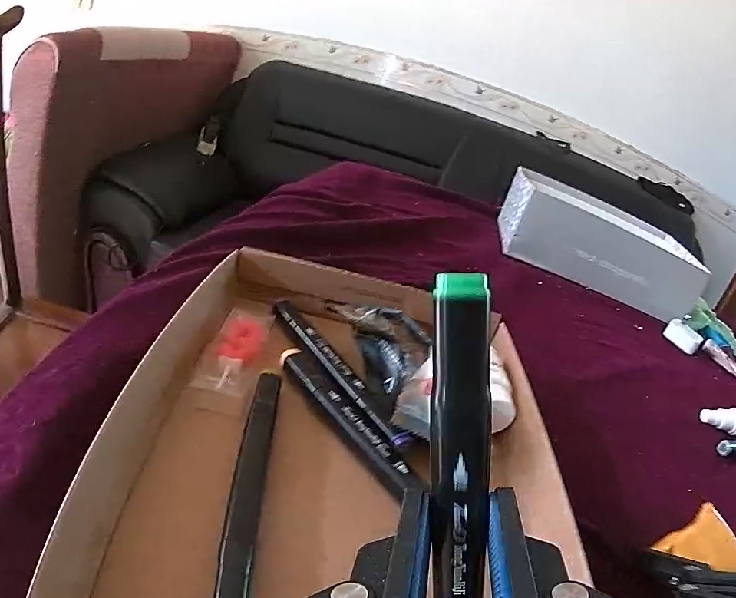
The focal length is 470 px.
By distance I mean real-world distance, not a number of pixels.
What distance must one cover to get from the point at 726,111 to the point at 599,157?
0.631 metres

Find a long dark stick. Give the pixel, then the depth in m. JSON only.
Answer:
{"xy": [252, 480], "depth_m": 0.185}

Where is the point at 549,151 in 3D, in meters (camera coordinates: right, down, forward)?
(0.613, -0.544, 1.524)

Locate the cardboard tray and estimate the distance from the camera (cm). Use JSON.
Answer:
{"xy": [163, 507], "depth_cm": 17.4}

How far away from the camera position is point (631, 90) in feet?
4.911

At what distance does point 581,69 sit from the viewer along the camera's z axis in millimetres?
1513

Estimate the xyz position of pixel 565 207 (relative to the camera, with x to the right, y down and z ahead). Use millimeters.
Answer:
(235, -120, 536)

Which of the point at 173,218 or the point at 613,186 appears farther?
the point at 613,186

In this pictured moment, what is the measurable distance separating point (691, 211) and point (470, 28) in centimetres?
110.2

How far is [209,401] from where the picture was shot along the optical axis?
0.756 ft

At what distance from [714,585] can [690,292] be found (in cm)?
51.3

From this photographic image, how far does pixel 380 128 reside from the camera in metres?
1.532

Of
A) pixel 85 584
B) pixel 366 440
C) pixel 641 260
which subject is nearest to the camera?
pixel 85 584

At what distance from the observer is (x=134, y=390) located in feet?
0.618

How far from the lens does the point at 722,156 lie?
1.491 m

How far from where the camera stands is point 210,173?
139.3 centimetres

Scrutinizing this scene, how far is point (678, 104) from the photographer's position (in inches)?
57.63

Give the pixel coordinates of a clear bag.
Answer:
(237, 343)

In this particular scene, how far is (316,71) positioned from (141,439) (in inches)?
65.74

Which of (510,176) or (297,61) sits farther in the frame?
(297,61)
